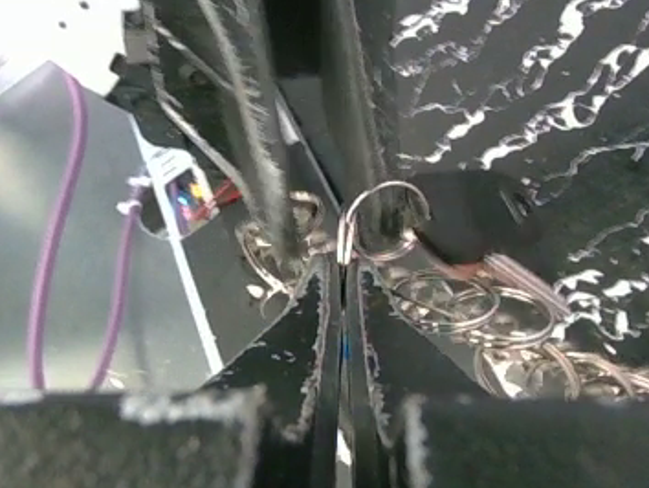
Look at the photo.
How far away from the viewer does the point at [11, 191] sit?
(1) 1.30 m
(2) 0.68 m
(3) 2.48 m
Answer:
2
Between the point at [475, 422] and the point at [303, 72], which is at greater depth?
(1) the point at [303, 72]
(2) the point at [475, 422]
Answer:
1
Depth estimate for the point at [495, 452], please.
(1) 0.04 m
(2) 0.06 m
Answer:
1
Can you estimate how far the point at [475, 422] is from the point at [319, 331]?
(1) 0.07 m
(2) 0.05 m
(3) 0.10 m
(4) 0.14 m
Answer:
1
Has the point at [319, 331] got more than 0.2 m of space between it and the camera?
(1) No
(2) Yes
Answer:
1
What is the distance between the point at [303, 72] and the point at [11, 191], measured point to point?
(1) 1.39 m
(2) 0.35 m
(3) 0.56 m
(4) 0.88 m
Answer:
3
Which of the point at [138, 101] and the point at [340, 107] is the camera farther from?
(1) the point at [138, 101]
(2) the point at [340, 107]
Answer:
1
